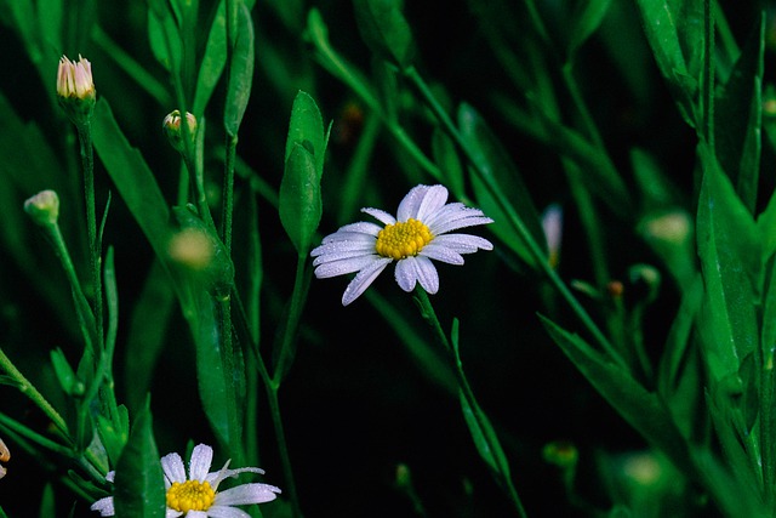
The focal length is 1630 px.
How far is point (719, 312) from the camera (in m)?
0.251
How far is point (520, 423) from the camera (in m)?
0.349
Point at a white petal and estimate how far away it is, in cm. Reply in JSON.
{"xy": [246, 495], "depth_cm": 24.1}
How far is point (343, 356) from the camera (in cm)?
35.6
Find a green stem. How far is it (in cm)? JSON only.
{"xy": [512, 217], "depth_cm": 29.7}
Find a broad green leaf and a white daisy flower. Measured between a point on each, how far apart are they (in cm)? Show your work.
Broad green leaf: at (726, 273), depth ≈ 25.8 cm
White daisy flower: at (403, 242), depth ≈ 26.3 cm
Offset across the image ≈ 5.2 cm
Depth offset = 26.3 - 25.8 = 0.5 cm
Distance = √(offset across the image² + depth offset²) = √(5.2² + 0.5²) = 5.2 cm
